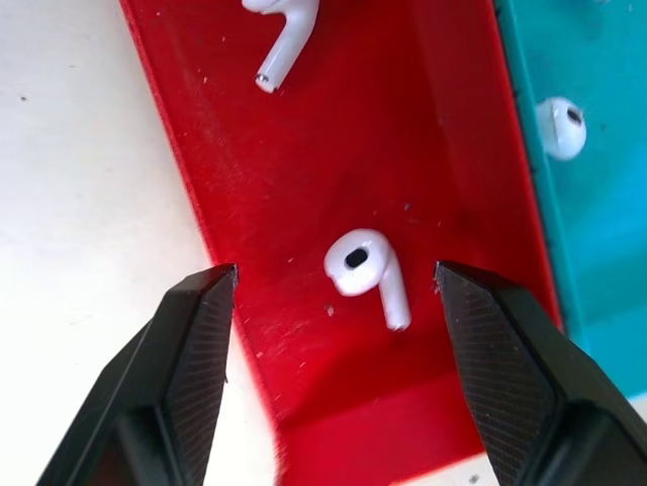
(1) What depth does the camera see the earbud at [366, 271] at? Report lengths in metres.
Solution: 0.118 metres from the camera.
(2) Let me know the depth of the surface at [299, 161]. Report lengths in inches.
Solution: Maybe 4.8 inches.
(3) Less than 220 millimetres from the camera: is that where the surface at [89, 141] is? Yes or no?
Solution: yes
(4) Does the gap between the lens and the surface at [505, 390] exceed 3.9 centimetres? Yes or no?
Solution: yes
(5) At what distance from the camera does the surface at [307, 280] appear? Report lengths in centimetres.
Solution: I'd say 12.8 centimetres.
